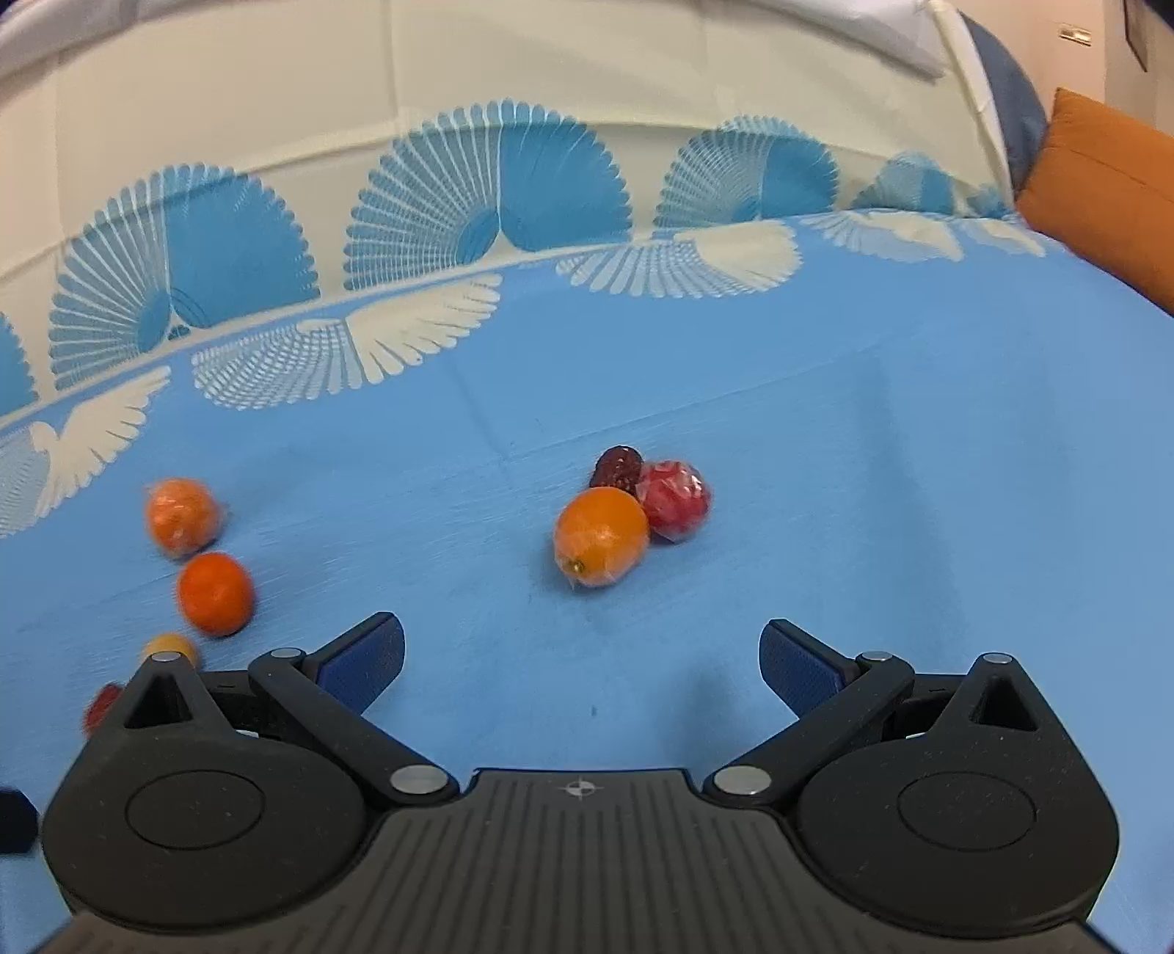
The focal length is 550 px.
How far back from the lens is the orange fruit seen at (601, 531) in metres?
Answer:
The depth of the orange fruit seen at (601, 531) is 0.194 metres.
How wide must the gripper open to fit around the red fruit seen at (674, 498) in metres?
Answer:
To fit around the red fruit seen at (674, 498), the fingers should spread 0.026 metres.
Verify: width of the orange fruit seen at (601, 531) > 0.02 metres? Answer yes or no.
Answer:
yes
